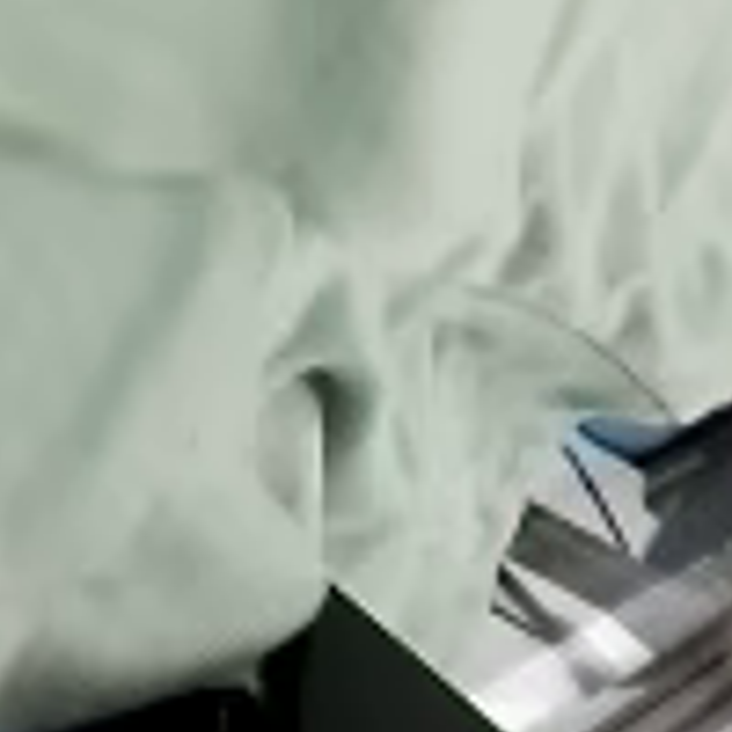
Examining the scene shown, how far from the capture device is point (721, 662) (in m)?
0.591

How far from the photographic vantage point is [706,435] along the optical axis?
1.512ft

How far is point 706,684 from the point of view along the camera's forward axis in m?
0.582

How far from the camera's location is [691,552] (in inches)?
19.92

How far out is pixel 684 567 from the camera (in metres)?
0.512

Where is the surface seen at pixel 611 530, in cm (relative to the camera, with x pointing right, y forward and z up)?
(6.2, 45.0, -4.2)

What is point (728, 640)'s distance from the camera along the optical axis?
594 millimetres

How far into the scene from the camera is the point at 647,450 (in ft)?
1.428

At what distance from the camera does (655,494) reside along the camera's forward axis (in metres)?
0.456

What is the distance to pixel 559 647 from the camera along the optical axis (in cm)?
47.9

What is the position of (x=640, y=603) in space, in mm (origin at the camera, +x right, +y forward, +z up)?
(78, 506, -68)
